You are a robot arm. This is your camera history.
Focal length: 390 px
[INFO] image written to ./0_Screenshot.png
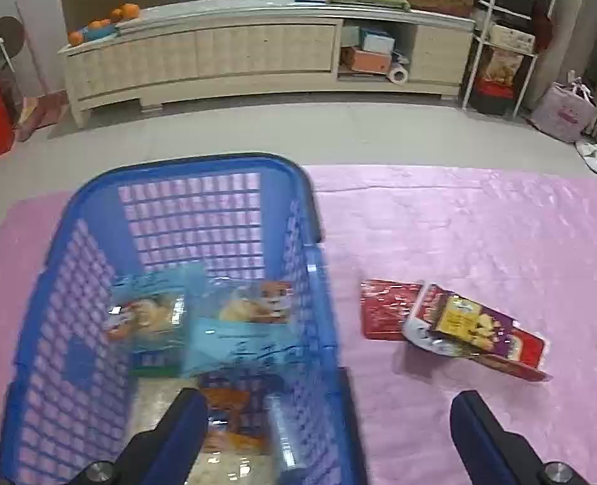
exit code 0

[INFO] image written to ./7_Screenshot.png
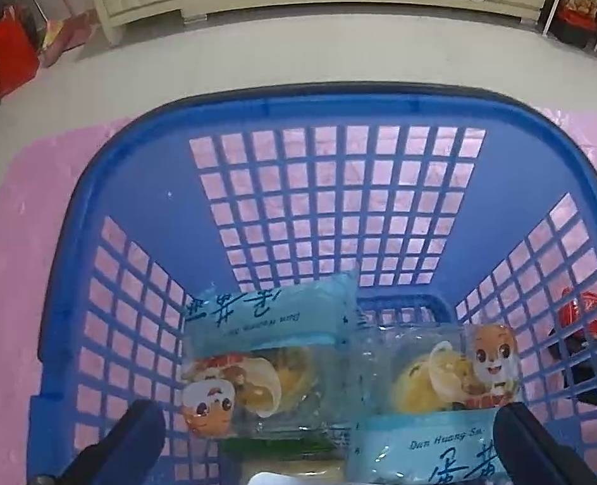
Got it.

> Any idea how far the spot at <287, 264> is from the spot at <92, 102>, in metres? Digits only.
1.180
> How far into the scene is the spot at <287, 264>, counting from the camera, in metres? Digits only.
0.197
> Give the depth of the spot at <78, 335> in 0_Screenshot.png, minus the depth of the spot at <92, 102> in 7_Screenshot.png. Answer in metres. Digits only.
-0.833
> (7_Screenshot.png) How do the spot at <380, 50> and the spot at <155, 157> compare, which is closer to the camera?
spot at <155, 157>
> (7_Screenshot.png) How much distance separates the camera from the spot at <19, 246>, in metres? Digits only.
0.260
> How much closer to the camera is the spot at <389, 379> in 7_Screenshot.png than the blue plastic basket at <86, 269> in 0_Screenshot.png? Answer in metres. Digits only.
0.110
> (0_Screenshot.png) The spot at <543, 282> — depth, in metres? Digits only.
0.366
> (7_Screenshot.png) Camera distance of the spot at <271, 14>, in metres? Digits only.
1.223
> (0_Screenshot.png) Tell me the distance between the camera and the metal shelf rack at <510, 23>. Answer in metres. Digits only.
1.282
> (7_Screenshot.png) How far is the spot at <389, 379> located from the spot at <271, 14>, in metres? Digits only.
1.399
